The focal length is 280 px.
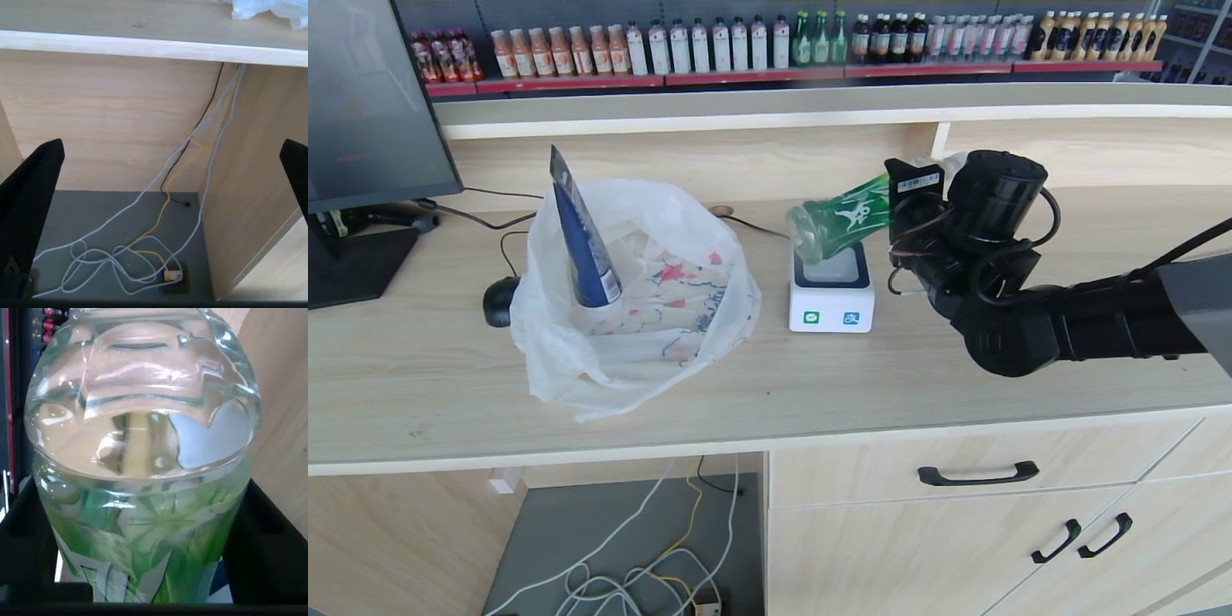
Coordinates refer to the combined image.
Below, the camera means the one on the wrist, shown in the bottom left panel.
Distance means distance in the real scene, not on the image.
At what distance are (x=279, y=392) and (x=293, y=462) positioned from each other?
0.066m

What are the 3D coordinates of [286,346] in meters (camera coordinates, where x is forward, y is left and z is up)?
(0.260, -0.114, 0.101)

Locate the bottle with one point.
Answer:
(144, 471)

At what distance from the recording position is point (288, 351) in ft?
0.842

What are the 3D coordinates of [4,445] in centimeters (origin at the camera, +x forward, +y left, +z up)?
(202.7, 116.1, 13.0)

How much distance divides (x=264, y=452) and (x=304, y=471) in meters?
0.052

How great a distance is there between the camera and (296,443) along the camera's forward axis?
0.230m

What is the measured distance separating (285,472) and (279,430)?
0.123ft

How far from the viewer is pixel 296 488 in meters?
0.224

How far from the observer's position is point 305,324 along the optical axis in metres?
0.242

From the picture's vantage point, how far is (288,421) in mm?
242

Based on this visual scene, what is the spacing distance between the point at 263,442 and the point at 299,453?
0.152 ft

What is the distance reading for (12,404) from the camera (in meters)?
1.778

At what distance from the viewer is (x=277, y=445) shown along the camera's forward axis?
0.252 meters

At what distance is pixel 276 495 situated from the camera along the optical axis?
24.4cm
